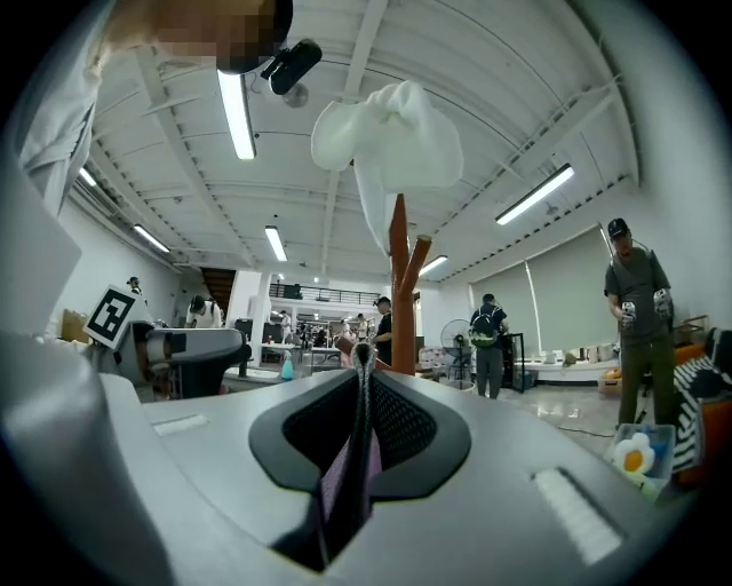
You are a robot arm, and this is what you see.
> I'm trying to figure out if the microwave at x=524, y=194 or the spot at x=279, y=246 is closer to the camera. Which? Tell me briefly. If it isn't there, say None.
None
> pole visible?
yes
